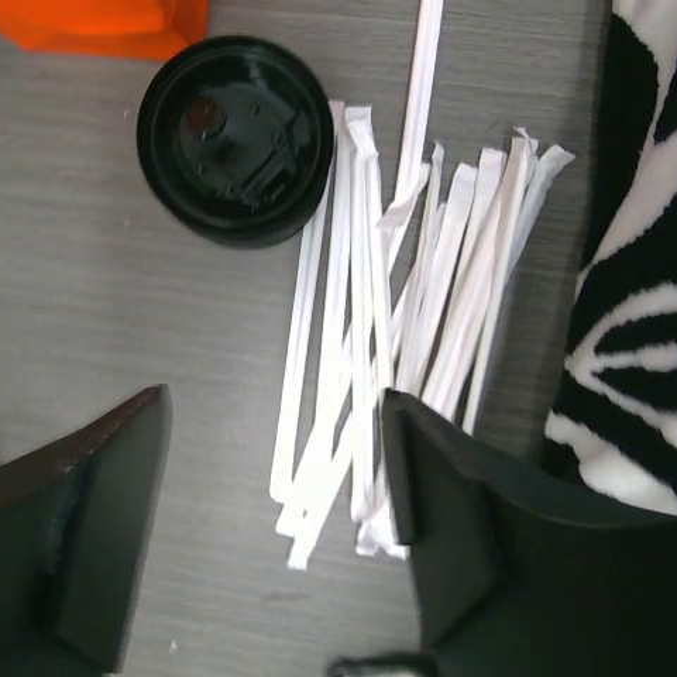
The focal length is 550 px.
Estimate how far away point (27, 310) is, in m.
0.350
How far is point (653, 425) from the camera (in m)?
0.212
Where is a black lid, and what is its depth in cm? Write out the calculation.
Location: (236, 134)
Opposite edges: (210, 237), (259, 40)
Span in the image = √((259 - 210)² + (237 - 40)²) = 203 px
Real span ≈ 9.1 cm
Distance = focal length × real span / span in the image = 550 × 9.1 / 203 = 24.7 cm
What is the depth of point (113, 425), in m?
0.112
